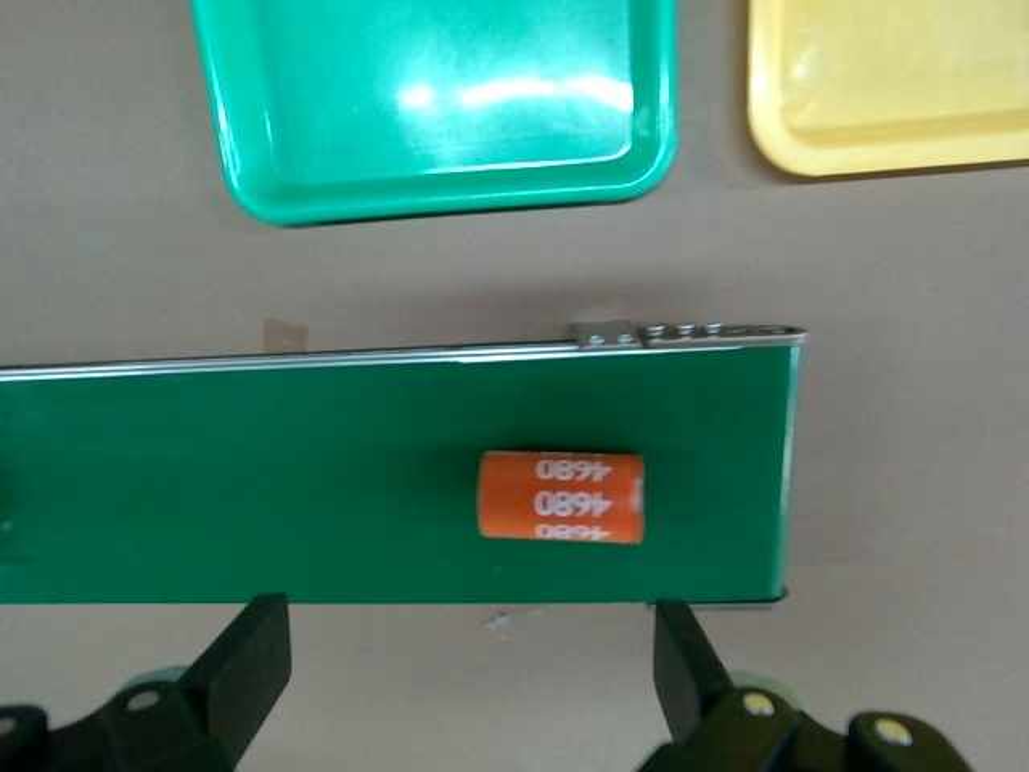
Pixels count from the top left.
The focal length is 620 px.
**Is the breadth of the orange cylinder smaller than 1 inch? (yes/no)**
no

**Please estimate the real-world length of the orange cylinder, taking its longest visible dimension. Give it in inches.**
3 inches

**Distance of the yellow tray from the lens in inches?**
13 inches

**Work out how far the orange cylinder is from the camera's viewpoint. Give it in inches.**
12 inches

